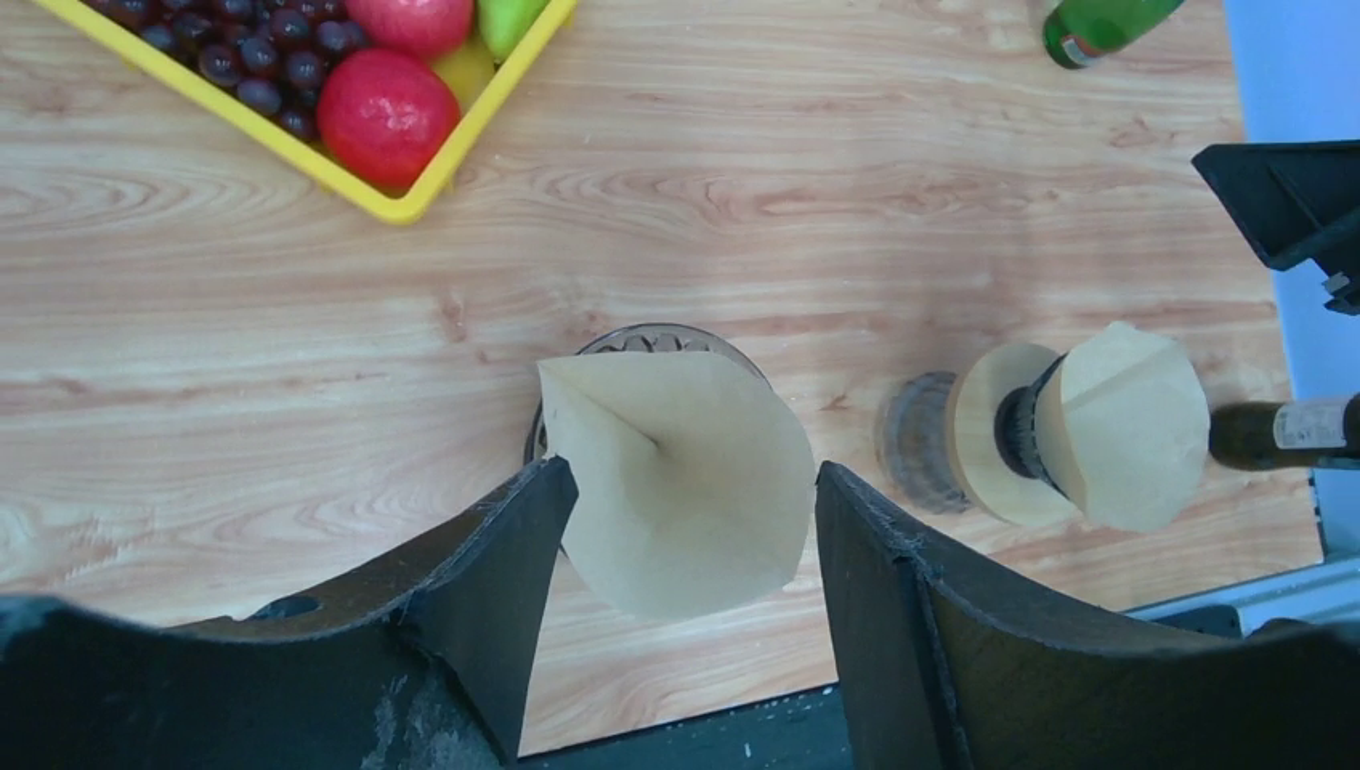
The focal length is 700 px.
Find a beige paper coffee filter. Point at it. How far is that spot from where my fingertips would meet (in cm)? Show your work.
Where the fingertips would meet: at (686, 472), depth: about 14.9 cm
Beige paper coffee filter: at (677, 437), depth: about 30.5 cm
Forward = object depth - fingertip depth = 30.5 - 14.9 = 15.6 cm
Right of the fingertips: about -0.5 cm
Down from the fingertips: about 0.3 cm
Straight-line distance = sqrt(forward^2 + right^2 + down^2) = sqrt(15.6^2 + (-0.5)^2 + 0.3^2) = 15.6 cm
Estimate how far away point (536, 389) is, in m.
0.466
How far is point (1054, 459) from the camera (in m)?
0.377
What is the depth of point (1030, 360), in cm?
45.5
